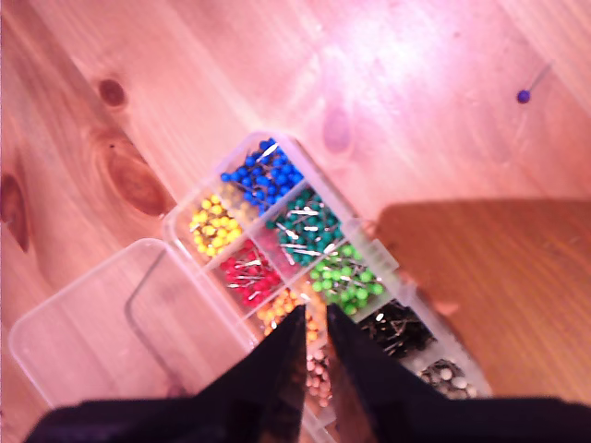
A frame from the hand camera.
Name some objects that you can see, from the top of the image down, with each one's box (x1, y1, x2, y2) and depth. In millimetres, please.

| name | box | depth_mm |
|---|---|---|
| black ball pushpin | [516, 62, 552, 104] | 130 |
| blue ball pushpin | [517, 90, 531, 104] | 130 |
| clear plastic compartment box | [9, 132, 490, 406] | 194 |
| light green ball pushpin | [359, 270, 374, 283] | 148 |
| light green ball pushpin | [356, 288, 368, 300] | 150 |

